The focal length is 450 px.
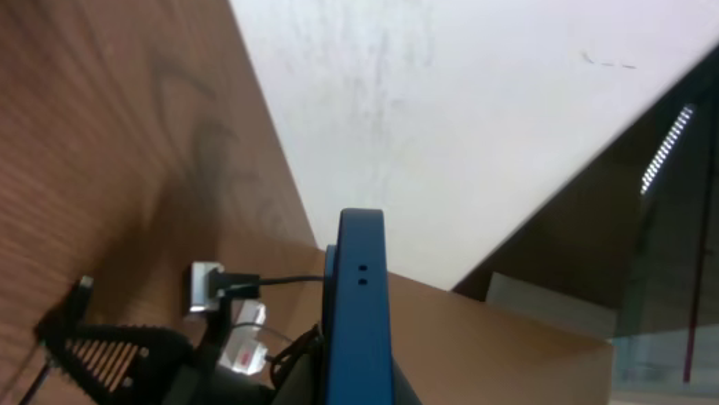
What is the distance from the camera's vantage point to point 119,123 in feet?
1.00

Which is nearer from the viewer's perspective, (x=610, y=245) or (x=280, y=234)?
(x=280, y=234)

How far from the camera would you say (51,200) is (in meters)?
0.27

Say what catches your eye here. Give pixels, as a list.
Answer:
- phone (358, 329)

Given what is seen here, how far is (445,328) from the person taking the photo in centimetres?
108.0

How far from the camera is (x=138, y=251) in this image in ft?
1.23

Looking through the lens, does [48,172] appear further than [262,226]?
No

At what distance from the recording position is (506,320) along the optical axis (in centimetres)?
108.0

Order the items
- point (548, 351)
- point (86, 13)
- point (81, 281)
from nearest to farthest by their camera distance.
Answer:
point (86, 13) → point (81, 281) → point (548, 351)

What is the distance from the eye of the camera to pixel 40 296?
0.924 feet

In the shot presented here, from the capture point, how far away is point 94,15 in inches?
10.18

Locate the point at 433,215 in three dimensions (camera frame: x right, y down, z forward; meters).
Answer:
(0.115, 0.021, 0.705)

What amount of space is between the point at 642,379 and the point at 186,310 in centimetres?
351.6

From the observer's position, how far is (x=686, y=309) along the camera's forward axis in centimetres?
291.6

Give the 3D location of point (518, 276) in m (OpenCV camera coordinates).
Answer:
(0.396, 0.184, 1.116)

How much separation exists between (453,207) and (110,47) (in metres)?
0.48

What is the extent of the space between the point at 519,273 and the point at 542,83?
834 mm

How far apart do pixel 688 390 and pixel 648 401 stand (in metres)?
0.24
